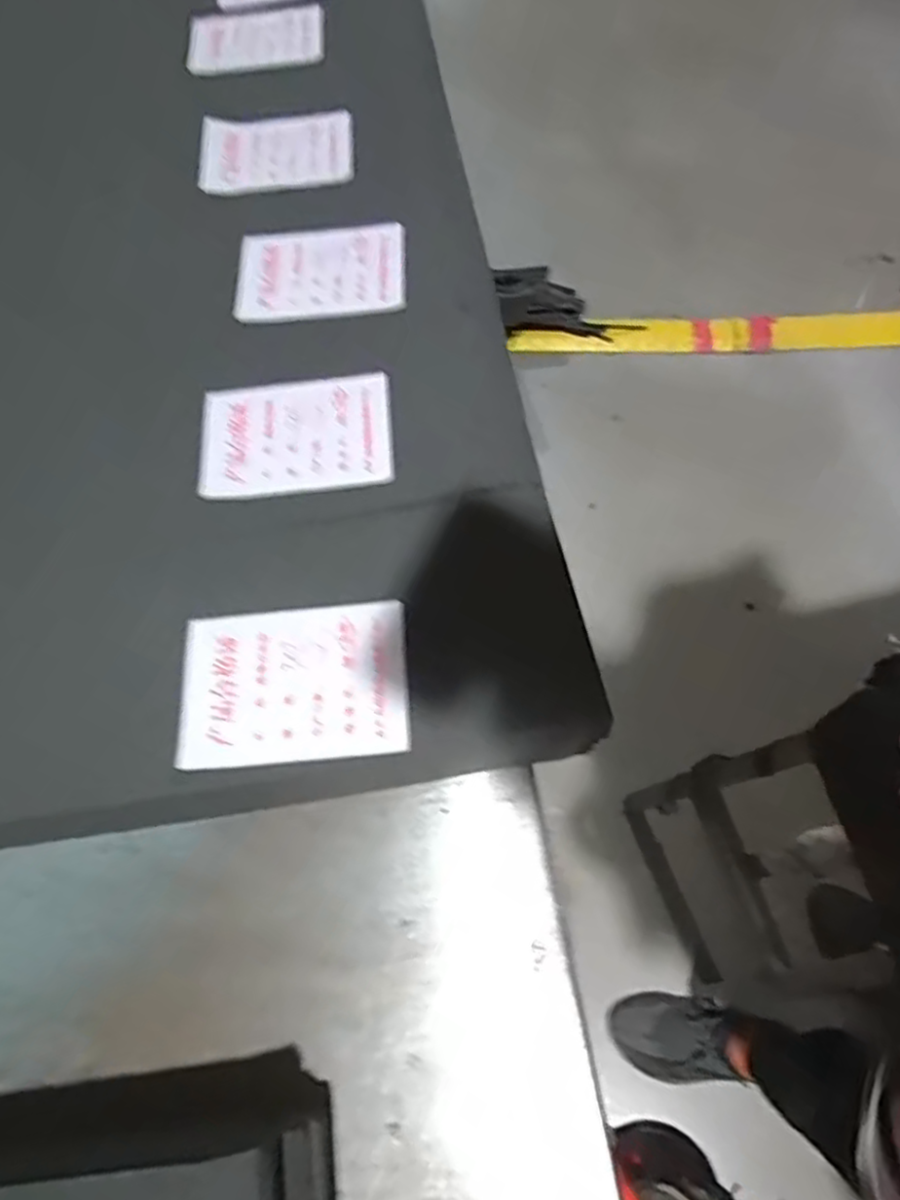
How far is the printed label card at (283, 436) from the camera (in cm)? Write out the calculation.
Opposite edges: (200, 448), (392, 428)
Actual size ≈ 11.0 cm
Apparent size = √((392 - 200)² + (448 - 428)²) = 193 px
Focal length ≈ 700 px
Depth = focal length · actual size / apparent size = 700 · 11.0 / 193 = 39.9 cm
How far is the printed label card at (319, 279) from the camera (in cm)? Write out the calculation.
Opposite edges: (237, 283), (406, 266)
Actual size ≈ 11.0 cm
Apparent size = √((406 - 237)² + (283 - 266)²) = 170 px
Depth = focal length · actual size / apparent size = 700 · 11.0 / 170 = 45.3 cm
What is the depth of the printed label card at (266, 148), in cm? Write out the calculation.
Opposite edges: (199, 158), (353, 151)
Actual size ≈ 11.2 cm
Apparent size = √((353 - 199)² + (158 - 151)²) = 154 px
Depth = focal length · actual size / apparent size = 700 · 11.2 / 154 = 50.9 cm
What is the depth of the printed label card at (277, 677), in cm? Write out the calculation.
Opposite edges: (181, 696), (406, 676)
Actual size ≈ 10.8 cm
Apparent size = √((406 - 181)² + (696 - 676)²) = 226 px
Depth = focal length · actual size / apparent size = 700 · 10.8 / 226 = 33.5 cm
